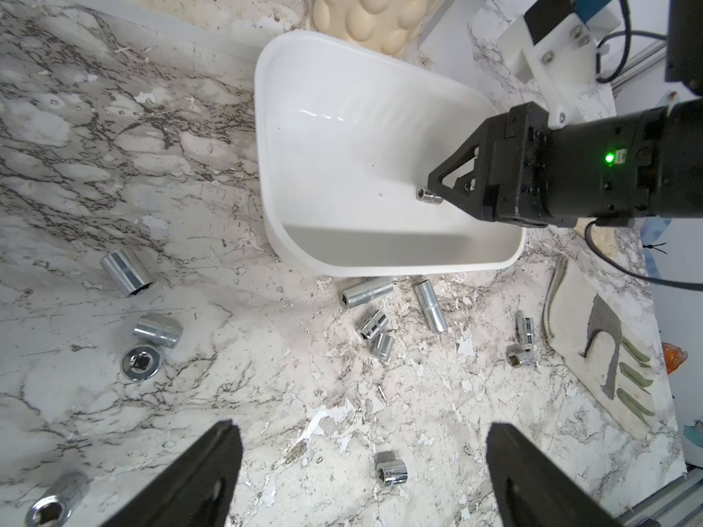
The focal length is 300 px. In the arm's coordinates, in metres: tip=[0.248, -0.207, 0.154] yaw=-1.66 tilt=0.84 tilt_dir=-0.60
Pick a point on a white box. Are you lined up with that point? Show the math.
White box: at (284, 150)
Where the gripper would land if lowered straight down: (269, 385)
Gap right in the picture ≈ -0.002 m
Gap up in the picture ≈ 0.178 m
Picture right, in the arm's axes = (cos(yaw), sin(yaw)) = (cos(-1.66), sin(-1.66)) = (-0.089, -0.996)
Picture up, in the arm's axes = (-sin(yaw), cos(yaw)) = (0.996, -0.089)
Move = gap right × picture right + gap up × picture up = -0.002 × (-0.089, -0.996) + 0.178 × (0.996, -0.089) = (0.177, -0.014) m
Target = tip + move = (0.248, -0.207) + (0.177, -0.014) = (0.425, -0.221) m
Distance to move = √(0.177² + (-0.014)²) = 0.178 m
Lined up (within 0.02 m)? 0.178 ≥ 0.02, so no
